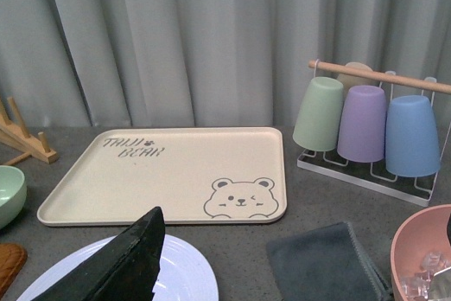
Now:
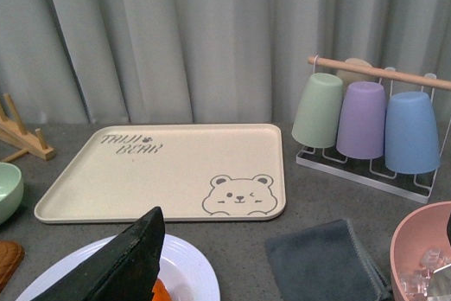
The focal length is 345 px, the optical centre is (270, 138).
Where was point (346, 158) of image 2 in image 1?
[346, 162]
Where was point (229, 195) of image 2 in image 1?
[230, 198]
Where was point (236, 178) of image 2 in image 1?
[237, 181]
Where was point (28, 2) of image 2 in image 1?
[32, 6]
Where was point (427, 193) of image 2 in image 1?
[427, 196]
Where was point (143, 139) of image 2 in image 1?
[145, 143]
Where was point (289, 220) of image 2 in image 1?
[290, 223]
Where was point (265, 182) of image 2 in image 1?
[266, 185]
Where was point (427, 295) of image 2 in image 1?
[427, 298]
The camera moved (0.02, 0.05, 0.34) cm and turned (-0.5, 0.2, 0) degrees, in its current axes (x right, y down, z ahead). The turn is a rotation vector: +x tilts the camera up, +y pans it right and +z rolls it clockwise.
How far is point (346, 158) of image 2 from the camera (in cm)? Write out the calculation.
Same point in image 1: (346, 162)
Lens distortion: small
With the camera's turn undone = (346, 162) rotated by (0.5, -0.2, 0) degrees = (345, 159)
Disparity in x = 345 - 346 = -1 px, too small to triangulate
Estimated depth ≈ 62.2 cm
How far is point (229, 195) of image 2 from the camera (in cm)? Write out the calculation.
Same point in image 1: (230, 198)
Lens distortion: small
With the camera's turn undone = (230, 198) rotated by (0.5, -0.2, 0) degrees = (229, 195)
Disparity in x = 229 - 229 = 0 px, too small to triangulate
Estimated depth ≈ 55.9 cm
